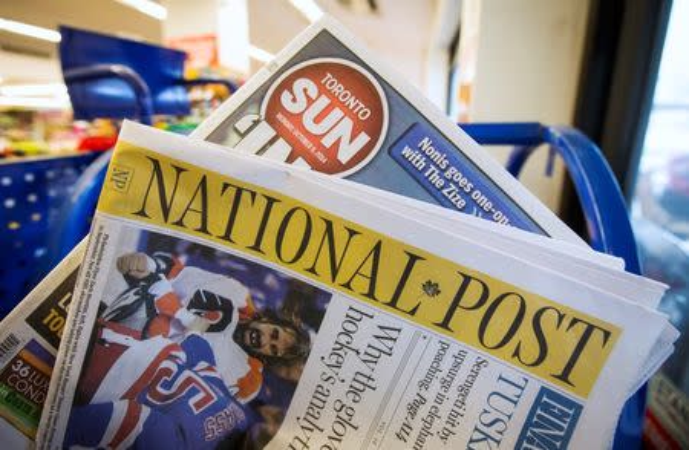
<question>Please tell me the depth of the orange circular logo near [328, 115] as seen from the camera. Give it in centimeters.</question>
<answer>27.9 centimeters.</answer>
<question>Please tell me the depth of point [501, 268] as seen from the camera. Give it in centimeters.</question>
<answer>21.9 centimeters.</answer>
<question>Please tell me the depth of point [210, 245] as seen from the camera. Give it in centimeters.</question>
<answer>24.9 centimeters.</answer>
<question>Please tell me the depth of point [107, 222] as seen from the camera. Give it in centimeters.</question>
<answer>25.0 centimeters.</answer>
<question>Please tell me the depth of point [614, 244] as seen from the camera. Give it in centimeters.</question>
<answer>25.7 centimeters.</answer>
